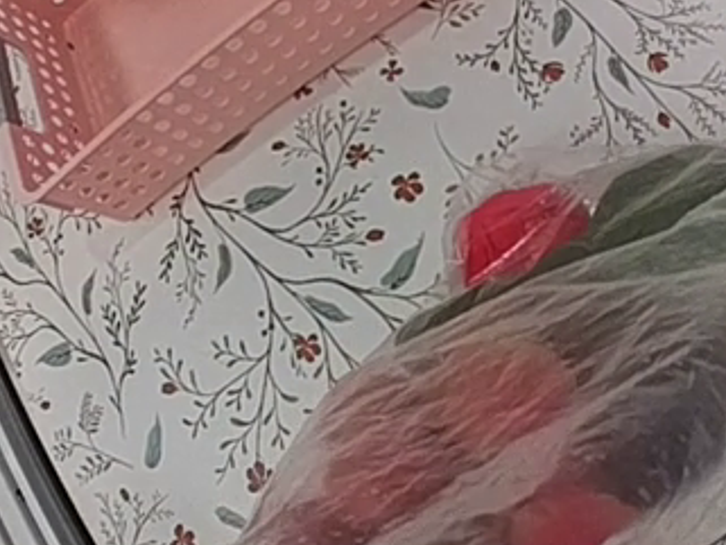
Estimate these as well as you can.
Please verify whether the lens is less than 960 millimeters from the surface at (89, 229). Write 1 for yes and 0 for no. 1
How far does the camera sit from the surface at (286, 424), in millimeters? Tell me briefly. 390 millimeters.
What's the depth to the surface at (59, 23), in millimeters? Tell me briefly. Around 519 millimeters.
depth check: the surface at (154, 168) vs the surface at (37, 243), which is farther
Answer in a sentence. The surface at (37, 243) is deeper.
